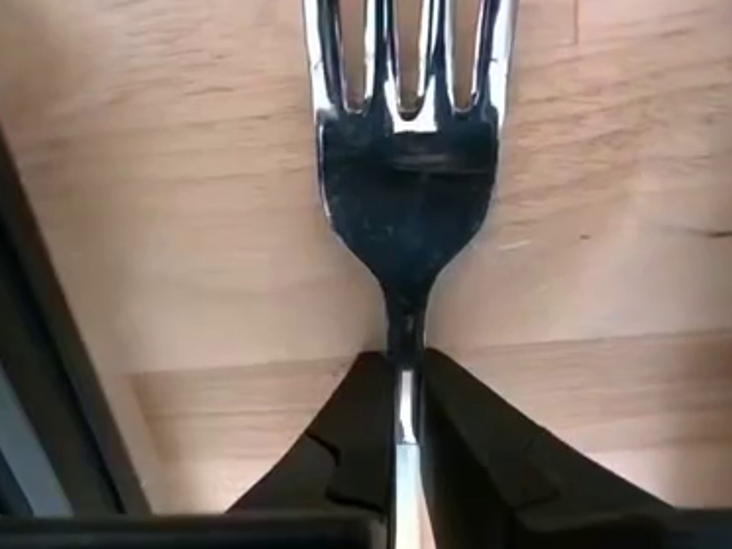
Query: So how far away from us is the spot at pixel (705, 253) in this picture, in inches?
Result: 3.9 inches
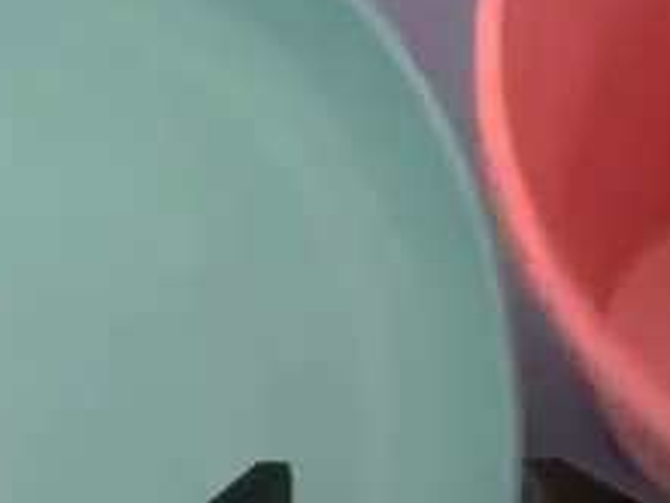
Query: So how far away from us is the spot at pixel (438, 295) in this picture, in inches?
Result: 6.4 inches
